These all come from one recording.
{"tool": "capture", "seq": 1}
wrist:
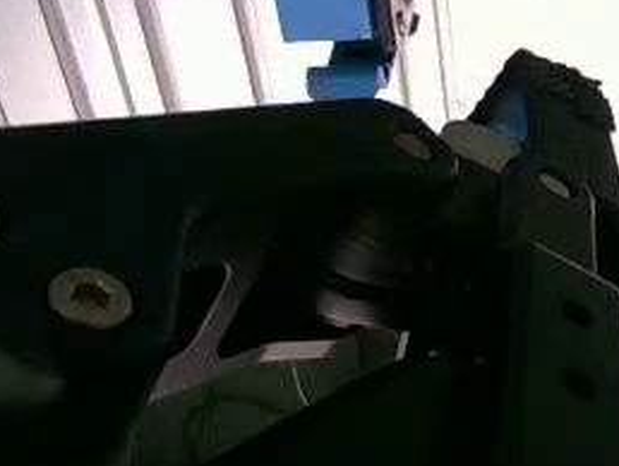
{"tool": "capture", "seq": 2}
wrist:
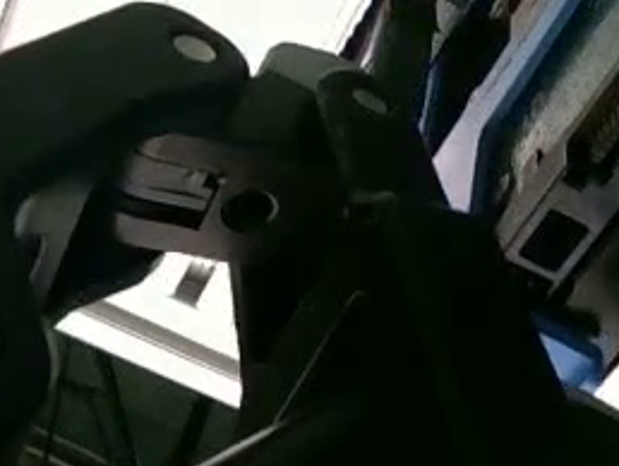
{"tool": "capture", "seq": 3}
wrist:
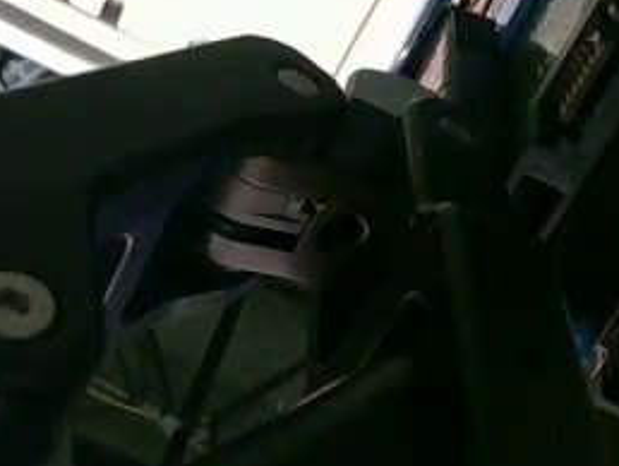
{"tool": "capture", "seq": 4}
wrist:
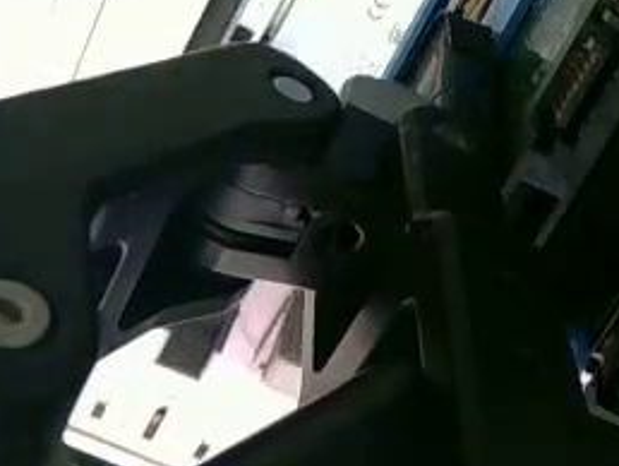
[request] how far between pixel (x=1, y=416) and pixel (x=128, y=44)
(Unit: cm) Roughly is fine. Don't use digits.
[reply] Fifty-one centimetres.
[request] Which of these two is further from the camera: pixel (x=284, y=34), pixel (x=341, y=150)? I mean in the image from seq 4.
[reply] Pixel (x=284, y=34).
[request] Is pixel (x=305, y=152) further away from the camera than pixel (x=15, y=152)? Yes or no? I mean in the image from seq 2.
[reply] Yes.
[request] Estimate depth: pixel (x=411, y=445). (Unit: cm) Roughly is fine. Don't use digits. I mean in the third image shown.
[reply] Eight centimetres.
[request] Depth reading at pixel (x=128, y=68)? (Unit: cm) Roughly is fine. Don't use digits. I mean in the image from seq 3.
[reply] Ten centimetres.
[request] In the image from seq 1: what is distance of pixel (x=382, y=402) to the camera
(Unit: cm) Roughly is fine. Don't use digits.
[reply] Eight centimetres.
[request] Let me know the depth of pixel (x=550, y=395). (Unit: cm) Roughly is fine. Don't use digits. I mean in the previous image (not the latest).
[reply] Eight centimetres.
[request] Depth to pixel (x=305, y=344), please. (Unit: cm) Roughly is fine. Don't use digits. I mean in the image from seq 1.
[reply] Eleven centimetres.
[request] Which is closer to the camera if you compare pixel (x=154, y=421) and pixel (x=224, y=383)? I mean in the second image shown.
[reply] Pixel (x=224, y=383).
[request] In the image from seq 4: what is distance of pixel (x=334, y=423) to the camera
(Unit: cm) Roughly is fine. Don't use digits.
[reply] Eight centimetres.
